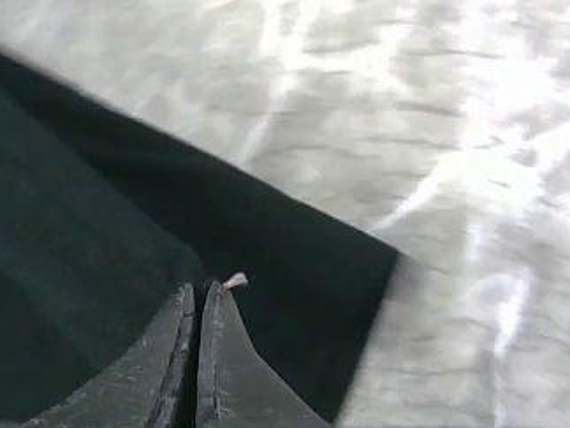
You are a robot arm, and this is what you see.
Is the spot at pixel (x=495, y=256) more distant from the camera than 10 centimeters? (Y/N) Y
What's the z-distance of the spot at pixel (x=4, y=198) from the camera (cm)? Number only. 25.3
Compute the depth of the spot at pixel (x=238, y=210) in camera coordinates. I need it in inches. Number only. 9.8
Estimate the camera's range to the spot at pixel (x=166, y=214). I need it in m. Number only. 0.249
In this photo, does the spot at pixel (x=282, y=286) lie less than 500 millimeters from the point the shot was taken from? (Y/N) Y
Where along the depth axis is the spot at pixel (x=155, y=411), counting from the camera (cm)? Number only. 8.3
